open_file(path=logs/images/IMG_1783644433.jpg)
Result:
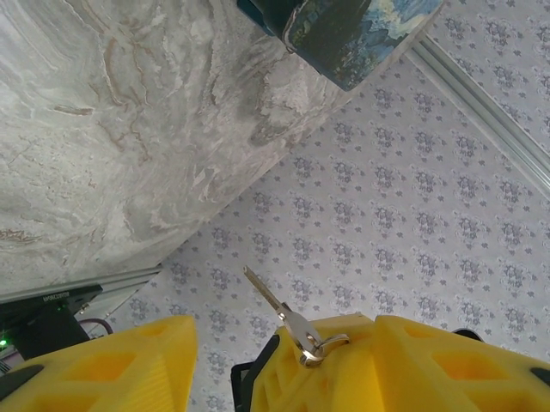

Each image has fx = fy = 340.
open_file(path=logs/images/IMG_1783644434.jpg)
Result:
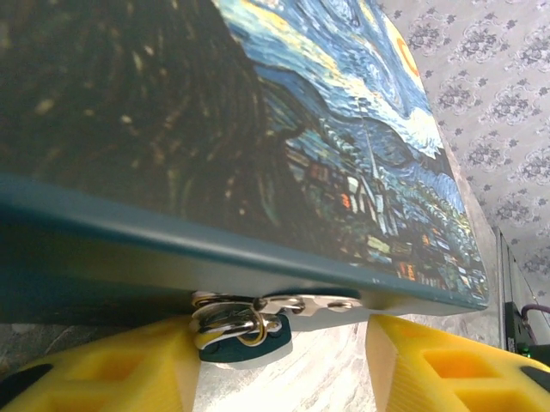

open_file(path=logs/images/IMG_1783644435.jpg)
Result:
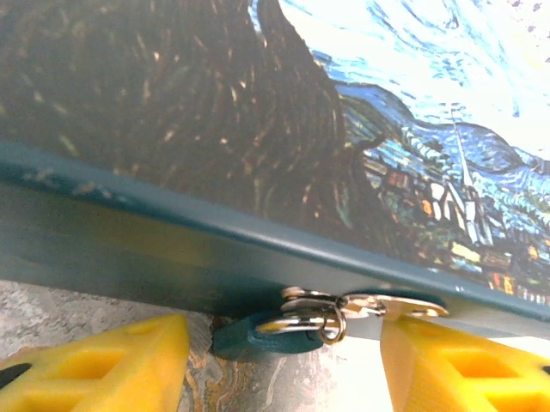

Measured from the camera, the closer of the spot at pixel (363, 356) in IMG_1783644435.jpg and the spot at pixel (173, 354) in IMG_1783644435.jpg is the spot at pixel (173, 354) in IMG_1783644435.jpg.
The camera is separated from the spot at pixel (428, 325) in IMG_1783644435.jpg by 8.1 cm.
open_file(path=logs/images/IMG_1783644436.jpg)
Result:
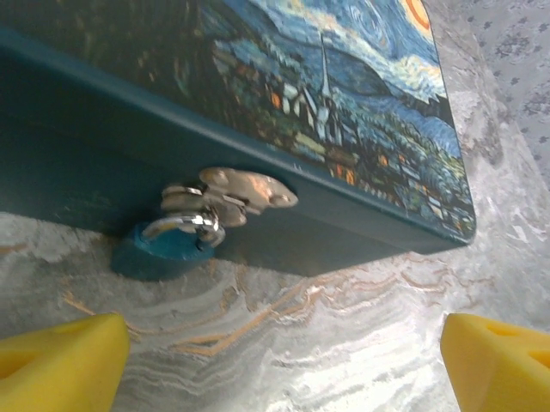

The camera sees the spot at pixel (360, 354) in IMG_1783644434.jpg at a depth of 17.1 cm.
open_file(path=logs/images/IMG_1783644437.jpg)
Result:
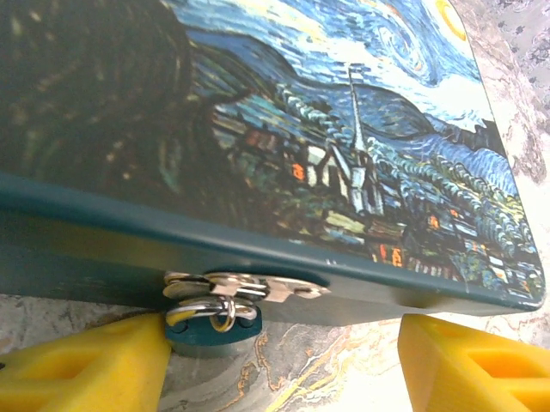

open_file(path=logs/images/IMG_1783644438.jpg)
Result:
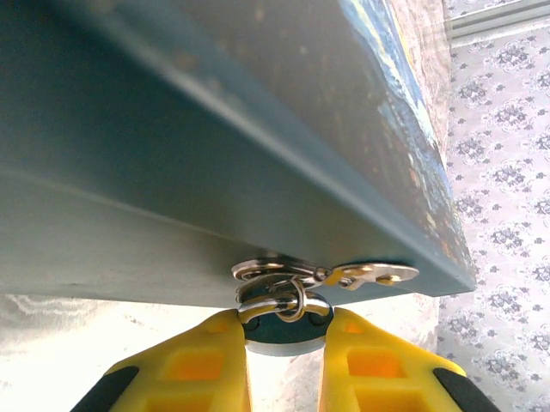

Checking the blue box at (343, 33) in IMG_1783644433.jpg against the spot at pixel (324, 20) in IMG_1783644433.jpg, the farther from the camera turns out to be the blue box at (343, 33) in IMG_1783644433.jpg.
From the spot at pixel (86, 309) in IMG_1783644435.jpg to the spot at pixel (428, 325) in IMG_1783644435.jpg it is 9.0 cm.
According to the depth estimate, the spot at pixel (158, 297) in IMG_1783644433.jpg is 71.6 cm from the camera.
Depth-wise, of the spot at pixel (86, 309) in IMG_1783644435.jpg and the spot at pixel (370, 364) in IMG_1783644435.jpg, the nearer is the spot at pixel (86, 309) in IMG_1783644435.jpg.
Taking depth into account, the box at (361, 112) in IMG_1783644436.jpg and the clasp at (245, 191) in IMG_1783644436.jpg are 4.1 cm apart.
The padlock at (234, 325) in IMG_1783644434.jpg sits 7.3 cm from the camera.
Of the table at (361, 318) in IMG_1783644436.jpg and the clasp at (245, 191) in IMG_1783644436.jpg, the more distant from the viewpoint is the table.
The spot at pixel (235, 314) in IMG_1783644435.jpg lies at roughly 10.3 cm from the camera.
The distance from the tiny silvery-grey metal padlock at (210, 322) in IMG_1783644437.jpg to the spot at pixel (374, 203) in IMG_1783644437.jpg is 5.1 cm.
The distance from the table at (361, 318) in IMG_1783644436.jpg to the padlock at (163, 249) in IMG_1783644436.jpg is 11.6 cm.
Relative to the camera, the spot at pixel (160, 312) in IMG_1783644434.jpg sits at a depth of 8.1 cm.
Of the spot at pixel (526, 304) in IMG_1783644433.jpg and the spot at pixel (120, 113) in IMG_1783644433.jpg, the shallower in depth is the spot at pixel (120, 113) in IMG_1783644433.jpg.
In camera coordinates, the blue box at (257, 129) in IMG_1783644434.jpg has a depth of 5.4 cm.
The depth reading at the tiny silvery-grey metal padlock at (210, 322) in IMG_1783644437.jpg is 8.6 cm.
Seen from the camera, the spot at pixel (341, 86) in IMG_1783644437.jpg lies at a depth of 7.4 cm.
